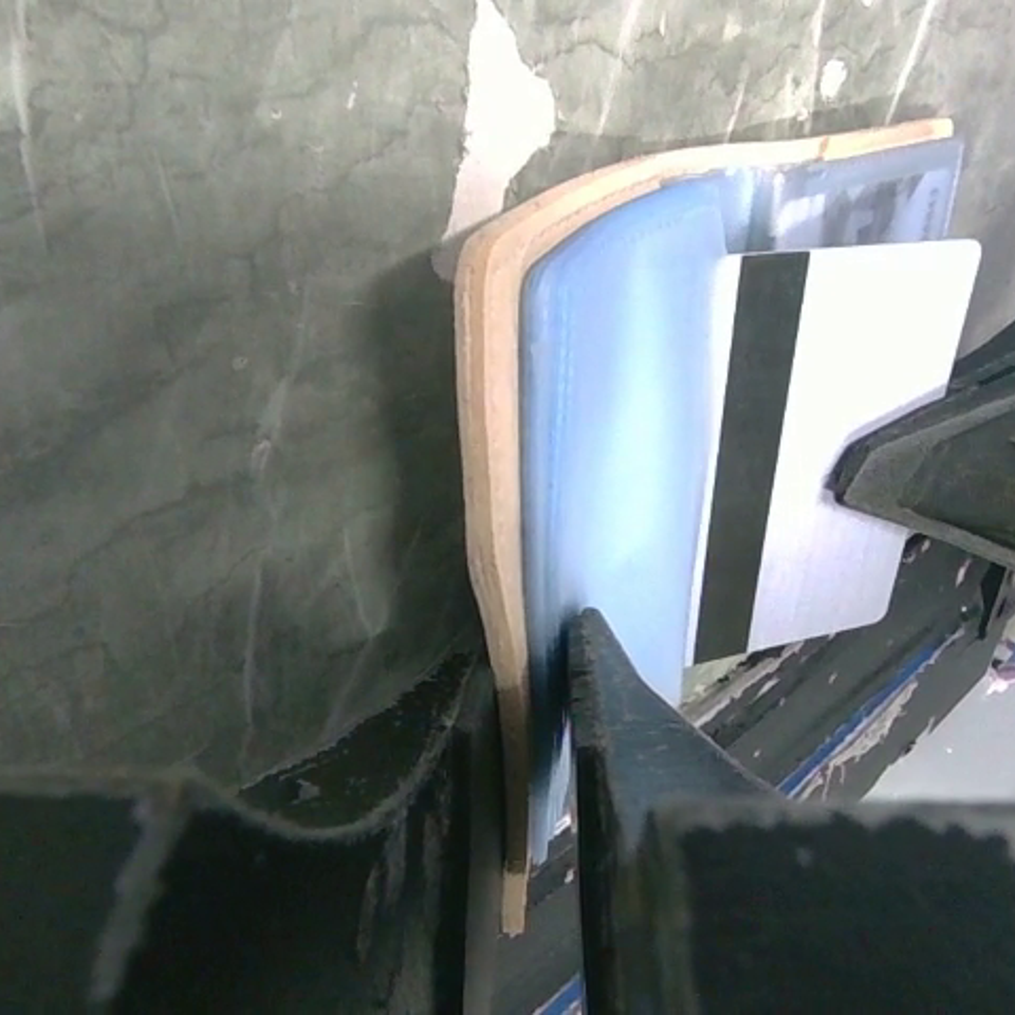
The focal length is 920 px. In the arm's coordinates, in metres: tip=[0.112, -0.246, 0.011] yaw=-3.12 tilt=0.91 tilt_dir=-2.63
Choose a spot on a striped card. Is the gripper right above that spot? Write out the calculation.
Striped card: at (844, 423)
Going straight down, the gripper lands at: (515, 605)
Error right in the image ≈ 0.066 m
Error up in the image ≈ 0.019 m
Image right, in the arm's axes = (cos(yaw), sin(yaw)) = (cos(-3.12), sin(-3.12)) = (-1.000, -0.022)
Image up, in the arm's axes = (-sin(yaw), cos(yaw)) = (0.022, -1.000)
Move = error right * image right + error up * image up = 0.066 * (-1.000, -0.022) + 0.019 * (0.022, -1.000) = (-0.066, -0.020) m
Target = tip + move = (0.112, -0.246) + (-0.066, -0.020) = (0.046, -0.266) m
Length of the move = sqrt((-0.066)^2 + (-0.020)^2) = 0.069 m
Lined up (within 0.02 m)? 0.069 >= 0.02, so no
